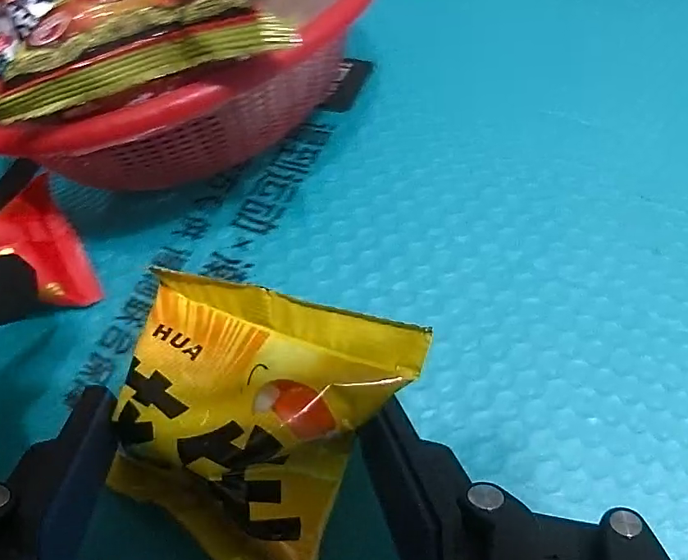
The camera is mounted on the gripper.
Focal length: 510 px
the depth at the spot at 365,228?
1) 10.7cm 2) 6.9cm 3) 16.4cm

3)

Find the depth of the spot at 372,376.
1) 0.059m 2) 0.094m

2)

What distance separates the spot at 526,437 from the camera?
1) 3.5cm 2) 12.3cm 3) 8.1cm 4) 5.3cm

2)

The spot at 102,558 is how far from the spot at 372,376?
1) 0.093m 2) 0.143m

1)

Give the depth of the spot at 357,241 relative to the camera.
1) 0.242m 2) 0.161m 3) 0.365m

2)

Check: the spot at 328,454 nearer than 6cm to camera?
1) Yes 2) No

2)

